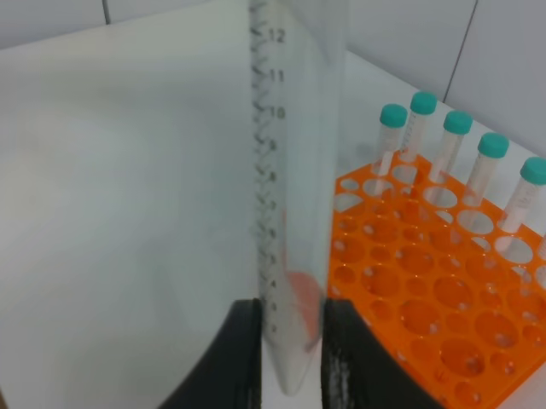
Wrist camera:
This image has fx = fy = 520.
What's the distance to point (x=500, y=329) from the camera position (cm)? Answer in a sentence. The estimated depth of point (x=500, y=329) from the camera is 36.8 cm.
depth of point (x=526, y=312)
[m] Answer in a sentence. From the lens, point (x=526, y=312) is about 0.382 m away.
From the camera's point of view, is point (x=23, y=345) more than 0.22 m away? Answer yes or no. Yes.
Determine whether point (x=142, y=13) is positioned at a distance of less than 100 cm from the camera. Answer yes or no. Yes.
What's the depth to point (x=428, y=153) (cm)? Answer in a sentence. From the viewpoint of this photo, point (x=428, y=153) is 58.2 cm away.
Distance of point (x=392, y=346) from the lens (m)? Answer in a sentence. Point (x=392, y=346) is at a depth of 0.351 m.
